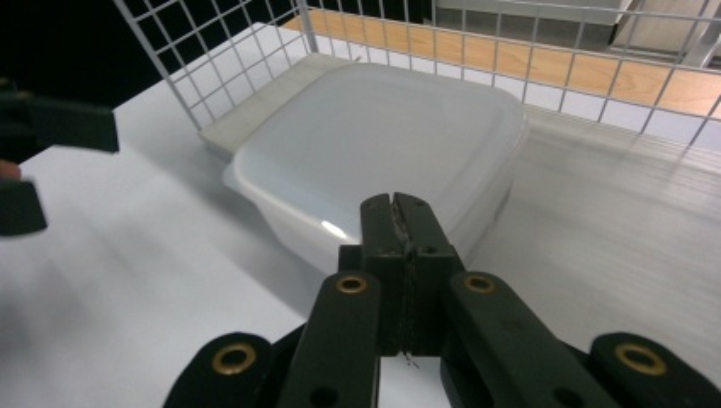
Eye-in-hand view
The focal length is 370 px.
<question>Depth check: which is nearer the camera, the point at (395, 391) or the point at (308, 73)? Reply in plain English.</question>
<answer>Going with the point at (395, 391).</answer>
<question>how far behind the point at (611, 352), depth-wise, is the point at (148, 130)? Reply in plain English.</question>
<answer>About 32.5 cm.</answer>
<question>What distance separates the point at (329, 130) from the camera? Reply in plain English.</question>
<answer>Approximately 18.7 cm.</answer>
<question>What's the z-distance of the point at (135, 213) from the camera? Reply in plain English.</question>
<answer>The depth is 29.8 cm.</answer>
<question>How far is the point at (395, 391) located from the point at (148, 130)? Reply in plain English.</question>
<answer>It's about 35.3 cm.</answer>
<question>Depth estimate for the point at (628, 223), please. Reply in plain English.</question>
<answer>19.0 cm from the camera.</answer>
